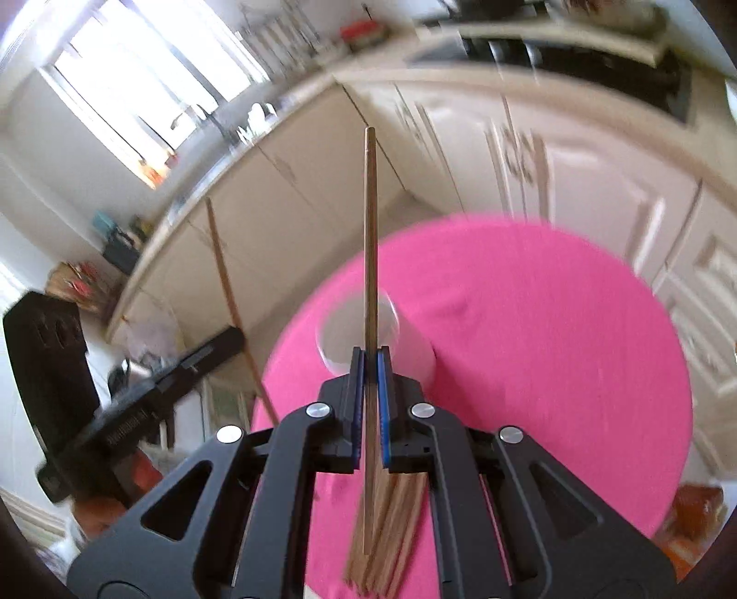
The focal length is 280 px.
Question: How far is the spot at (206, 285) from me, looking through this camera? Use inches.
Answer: 45.7 inches

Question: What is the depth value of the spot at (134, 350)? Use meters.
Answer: 0.982 meters

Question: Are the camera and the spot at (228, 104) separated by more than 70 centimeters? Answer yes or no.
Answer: Yes

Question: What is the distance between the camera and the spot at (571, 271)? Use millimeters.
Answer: 261 millimeters

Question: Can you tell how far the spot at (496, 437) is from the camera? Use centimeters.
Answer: 6.5 centimeters

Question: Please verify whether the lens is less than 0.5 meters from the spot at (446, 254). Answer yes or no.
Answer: Yes

